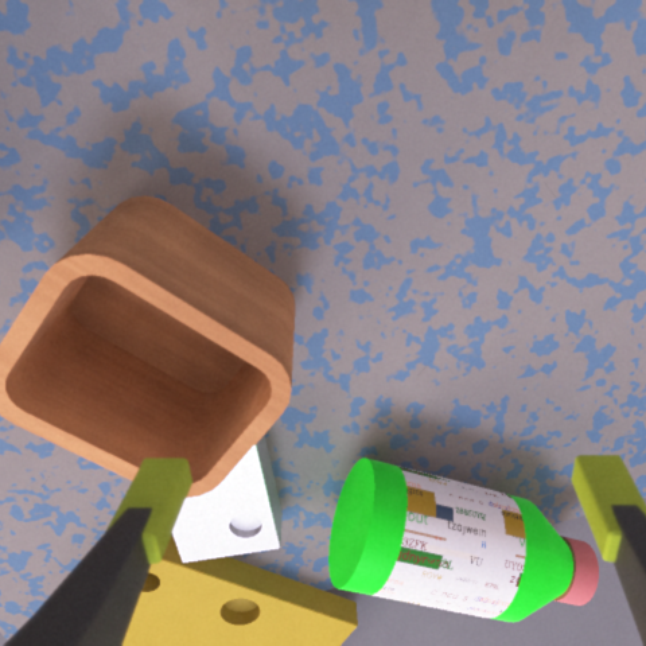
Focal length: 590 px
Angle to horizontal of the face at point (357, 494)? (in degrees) 90
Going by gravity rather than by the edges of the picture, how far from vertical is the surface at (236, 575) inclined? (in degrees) 1
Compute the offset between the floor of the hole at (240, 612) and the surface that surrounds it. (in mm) 8
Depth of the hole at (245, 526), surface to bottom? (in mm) 5
